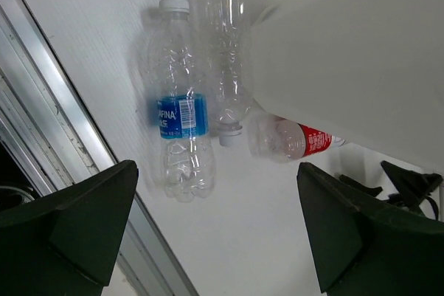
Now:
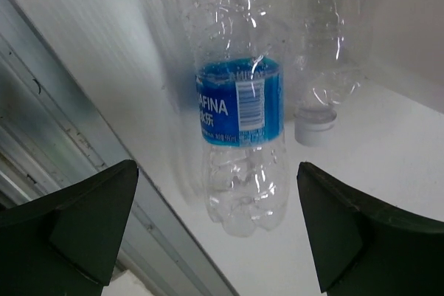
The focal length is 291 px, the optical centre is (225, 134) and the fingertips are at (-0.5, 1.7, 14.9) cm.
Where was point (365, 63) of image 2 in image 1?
[252, 95]
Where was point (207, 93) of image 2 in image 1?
[164, 108]
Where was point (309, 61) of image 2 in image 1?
[220, 94]
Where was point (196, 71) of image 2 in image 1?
[157, 98]
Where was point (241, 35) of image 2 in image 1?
[181, 78]
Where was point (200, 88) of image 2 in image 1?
[160, 106]
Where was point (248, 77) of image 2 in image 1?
[185, 98]
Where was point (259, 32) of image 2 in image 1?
[191, 76]
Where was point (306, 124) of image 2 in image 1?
[224, 132]
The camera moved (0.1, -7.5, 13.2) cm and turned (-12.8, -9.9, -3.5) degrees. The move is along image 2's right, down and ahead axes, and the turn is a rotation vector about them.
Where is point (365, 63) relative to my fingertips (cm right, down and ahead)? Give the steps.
Same point in image 1: (252, 95)
Lens distortion: small
With the camera's turn undone = (252, 95) rotated by (12.8, 9.9, 3.5) degrees = (312, 26)
Disparity in x = 312 - 365 = -53 px
Pixels from centre = 312 - 225 = 87 px
Depth = (focal length * move right - pixels from centre * move ahead) / disparity = (291 * 0.1 - 87 * 13.2) / (-53) = (29.1 - 1148.4) / (-53) = -1119.3 / (-53) = 21.1 cm
Right of the camera = (x - centre x) * depth / focal length = (365 - 225) * 21.1 / 291 = 10.2 cm
Down from the camera = (y - centre y) * depth / focal length = (63 - 134) * 21.1 / 291 = -5.1 cm
From the fingertips = (right, down, depth) - fingertips = (10.2, -5.1, 21.1) - (-0.5, 1.7, 14.9) = (10.7, -6.8, 6.2) cm
Is that point where the fingertips would close? no
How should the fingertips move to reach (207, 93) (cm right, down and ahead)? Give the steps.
Same point in image 1: (164, 108)
Lens distortion: small
With the camera's turn undone = (164, 108) rotated by (12.8, 9.9, 3.5) degrees = (217, 39)
Disparity in y = 39 - 93 = -54 px
Pixels from centre = 39 - 134 = -95 px
Depth = (focal length * move down - pixels from centre * move ahead) / disparity = (291 * (-7.5) - (-95) * 13.2) / (-54) = (-2182.5 - (-1254)) / (-54) = -928.5 / (-54) = 17.2 cm
Right of the camera = (x - centre x) * depth / focal length = (207 - 225) * 17.2 / 291 = -1.1 cm
Down from the camera = (y - centre y) * depth / focal length = (93 - 134) * 17.2 / 291 = -2.4 cm
From the fingertips = (right, down, depth) - fingertips = (-1.1, -2.4, 17.2) - (-0.5, 1.7, 14.9) = (-0.6, -4.1, 2.3) cm
Is that point where the fingertips would close? no
